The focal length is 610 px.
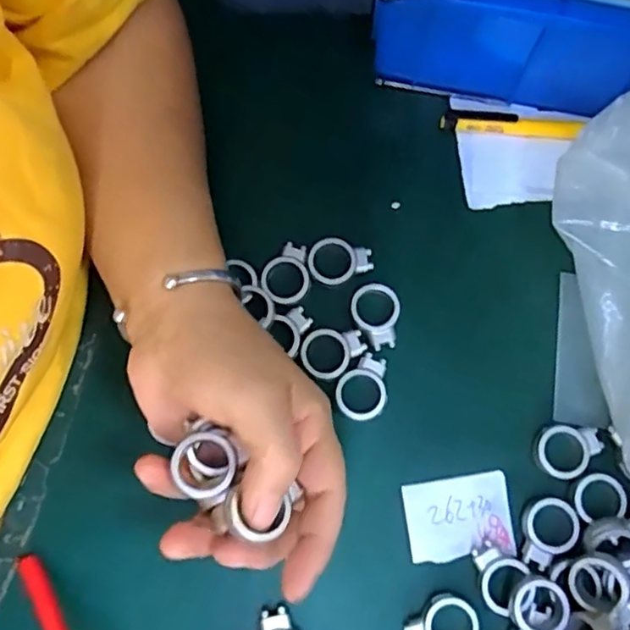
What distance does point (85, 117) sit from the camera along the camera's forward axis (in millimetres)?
271

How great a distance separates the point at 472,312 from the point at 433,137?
0.342 feet

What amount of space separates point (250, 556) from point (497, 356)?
167mm

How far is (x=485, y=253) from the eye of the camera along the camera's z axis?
1.115ft

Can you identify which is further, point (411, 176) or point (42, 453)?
point (411, 176)

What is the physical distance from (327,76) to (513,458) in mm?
238

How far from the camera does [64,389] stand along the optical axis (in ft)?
1.05

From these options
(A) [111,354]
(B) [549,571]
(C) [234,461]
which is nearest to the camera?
(C) [234,461]

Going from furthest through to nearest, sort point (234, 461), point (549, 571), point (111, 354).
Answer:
1. point (111, 354)
2. point (549, 571)
3. point (234, 461)

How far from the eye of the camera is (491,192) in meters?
0.34

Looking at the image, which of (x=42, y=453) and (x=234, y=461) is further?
(x=42, y=453)

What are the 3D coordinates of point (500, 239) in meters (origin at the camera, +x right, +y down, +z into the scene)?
(0.103, -0.042, 0.342)

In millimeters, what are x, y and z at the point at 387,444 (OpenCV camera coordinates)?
(37, 65, 309)

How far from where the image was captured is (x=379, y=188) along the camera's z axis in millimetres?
347

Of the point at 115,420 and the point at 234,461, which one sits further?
the point at 115,420

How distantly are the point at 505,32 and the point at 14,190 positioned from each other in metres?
0.25

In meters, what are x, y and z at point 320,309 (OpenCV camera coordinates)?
(0.003, -0.003, 0.322)

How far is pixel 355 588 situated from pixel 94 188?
0.22 meters

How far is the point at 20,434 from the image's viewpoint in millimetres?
295

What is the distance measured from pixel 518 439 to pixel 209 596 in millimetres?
174

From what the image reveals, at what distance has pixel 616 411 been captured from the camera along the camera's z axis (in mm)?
275

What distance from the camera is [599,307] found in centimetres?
27.6

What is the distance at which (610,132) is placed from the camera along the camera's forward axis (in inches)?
9.41
